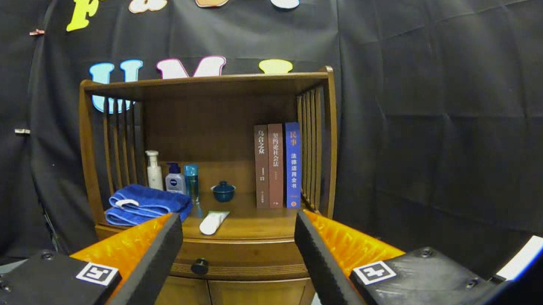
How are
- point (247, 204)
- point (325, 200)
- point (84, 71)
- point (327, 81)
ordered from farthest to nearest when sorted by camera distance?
point (84, 71)
point (247, 204)
point (325, 200)
point (327, 81)

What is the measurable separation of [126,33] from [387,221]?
5.521ft

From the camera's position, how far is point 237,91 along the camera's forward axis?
63.2cm

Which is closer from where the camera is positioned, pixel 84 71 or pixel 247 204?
pixel 247 204

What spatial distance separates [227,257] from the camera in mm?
492

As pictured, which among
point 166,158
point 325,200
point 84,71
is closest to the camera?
point 325,200

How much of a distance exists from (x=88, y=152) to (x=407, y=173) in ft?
3.494

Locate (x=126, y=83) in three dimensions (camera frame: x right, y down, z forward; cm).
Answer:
(-29.8, -15.5, 41.7)

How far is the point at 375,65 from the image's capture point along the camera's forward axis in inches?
39.07

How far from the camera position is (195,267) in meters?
0.444

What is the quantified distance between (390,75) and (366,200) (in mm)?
669

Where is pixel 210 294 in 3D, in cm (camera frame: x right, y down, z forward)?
(-13.9, 43.4, 51.9)

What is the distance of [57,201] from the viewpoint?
101.0 cm

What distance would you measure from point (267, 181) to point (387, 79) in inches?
29.11

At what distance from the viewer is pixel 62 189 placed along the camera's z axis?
1015 millimetres

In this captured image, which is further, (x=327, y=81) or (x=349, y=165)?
(x=349, y=165)

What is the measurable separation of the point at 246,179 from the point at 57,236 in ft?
4.586

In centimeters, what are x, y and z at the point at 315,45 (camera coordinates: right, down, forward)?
(23.7, -60.9, 111.5)

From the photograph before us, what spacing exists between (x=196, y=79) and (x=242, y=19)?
2.852 ft

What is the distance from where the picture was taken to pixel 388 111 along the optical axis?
96.5 centimetres

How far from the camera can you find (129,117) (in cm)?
66.6

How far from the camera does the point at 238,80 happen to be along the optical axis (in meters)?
0.447

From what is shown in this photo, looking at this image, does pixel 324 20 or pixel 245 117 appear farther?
pixel 324 20
